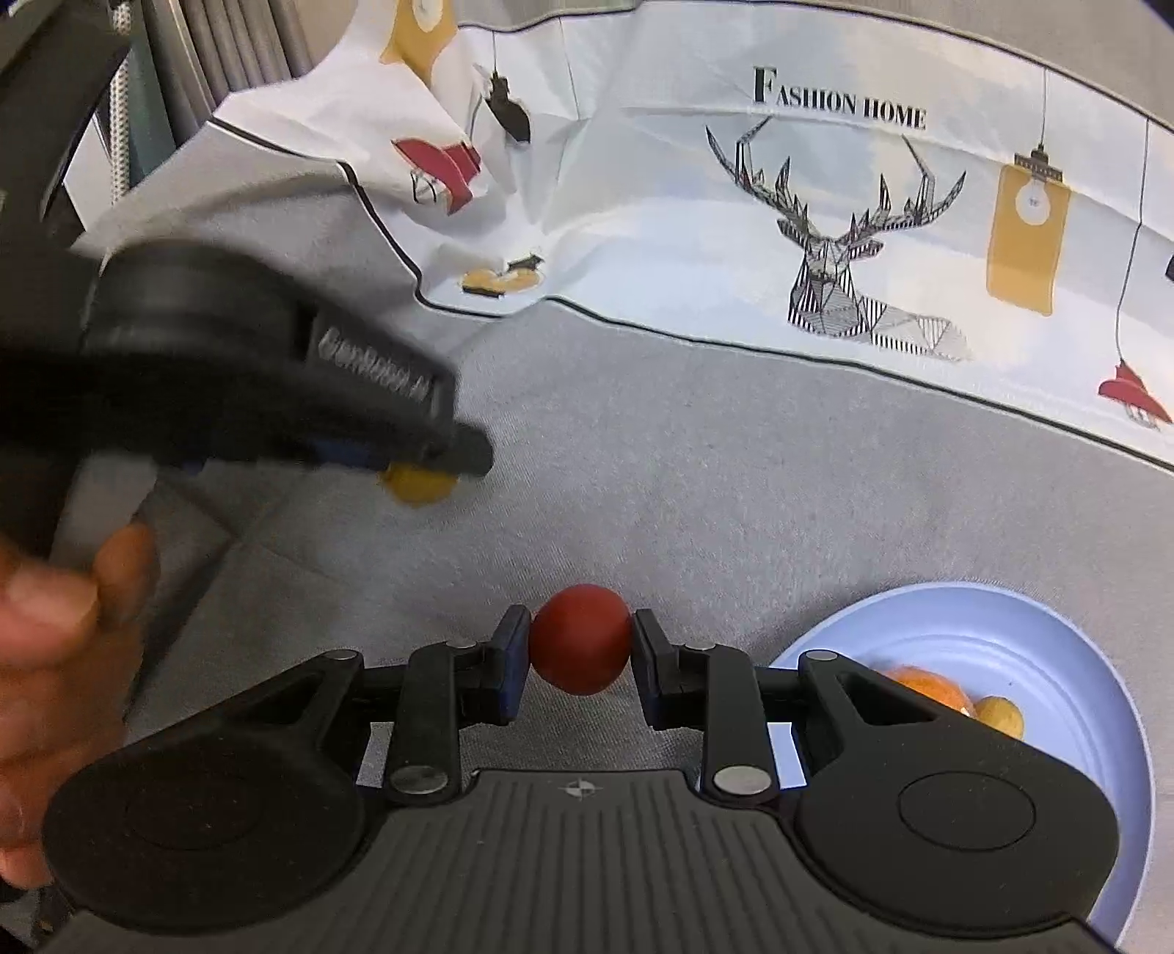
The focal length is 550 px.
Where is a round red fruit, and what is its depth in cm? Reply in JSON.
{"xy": [580, 638], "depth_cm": 13.1}
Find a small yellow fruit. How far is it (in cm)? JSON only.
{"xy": [999, 715], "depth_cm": 14.3}
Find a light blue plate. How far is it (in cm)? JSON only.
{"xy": [1026, 625], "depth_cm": 16.2}
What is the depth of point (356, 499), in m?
0.265
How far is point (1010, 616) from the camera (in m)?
0.166
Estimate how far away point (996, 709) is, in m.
0.145
